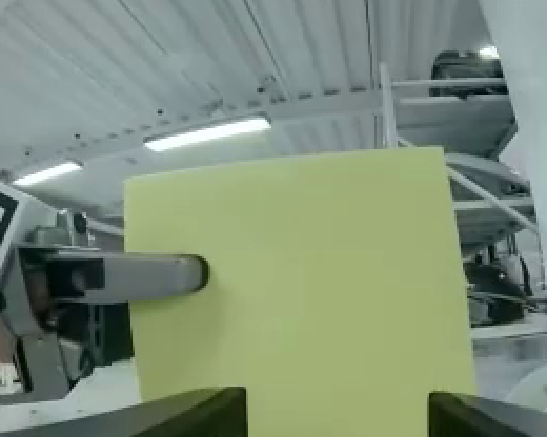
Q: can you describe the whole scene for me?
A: a plain pale yellow panel takes up most of the view, with a grey mechanical arm reaching in from the left and dark gripper tips along the bottom edge. behind it there's a ribbed whitish ceiling with long bright lights. on the right there are metal shelves holding some dark items.
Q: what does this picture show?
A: a flat yellow, squarish object fills the middle of the view in an industrial-looking room, with a grey gripper-like arm touching it from the left.
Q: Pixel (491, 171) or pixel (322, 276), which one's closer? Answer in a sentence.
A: Pixel (322, 276) is closer to the camera.
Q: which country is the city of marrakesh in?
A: morocco
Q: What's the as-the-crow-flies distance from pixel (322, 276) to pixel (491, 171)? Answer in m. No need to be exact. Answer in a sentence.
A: My estimate is 1.1 m.
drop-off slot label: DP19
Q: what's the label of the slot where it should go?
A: it should go in the slot labeled DP19.
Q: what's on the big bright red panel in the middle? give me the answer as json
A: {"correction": "the big panel in the middle is pale yellow, not red", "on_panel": "no writing or pictures visible, just a grey arm with a dark tip against its left side"}
